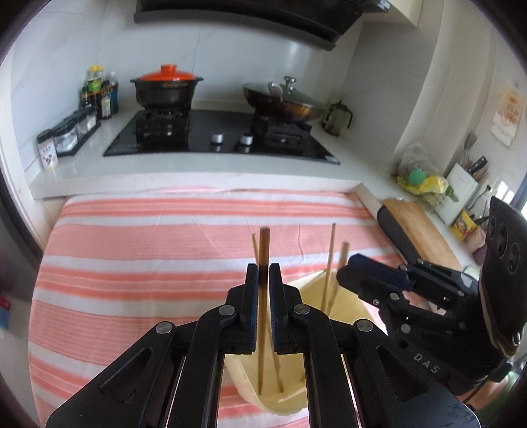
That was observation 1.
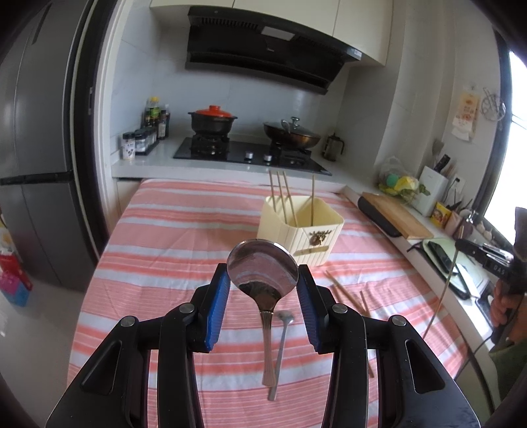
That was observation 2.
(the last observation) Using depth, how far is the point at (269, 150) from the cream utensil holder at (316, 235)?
838 mm
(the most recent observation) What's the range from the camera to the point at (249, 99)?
1121 mm
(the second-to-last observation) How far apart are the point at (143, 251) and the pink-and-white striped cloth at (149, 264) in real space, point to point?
29 mm
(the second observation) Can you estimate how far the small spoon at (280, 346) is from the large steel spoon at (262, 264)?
245 mm
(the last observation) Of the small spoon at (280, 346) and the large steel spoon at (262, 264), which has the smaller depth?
The large steel spoon
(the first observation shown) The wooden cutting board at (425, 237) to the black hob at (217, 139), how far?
669 mm
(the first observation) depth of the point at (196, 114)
730 mm
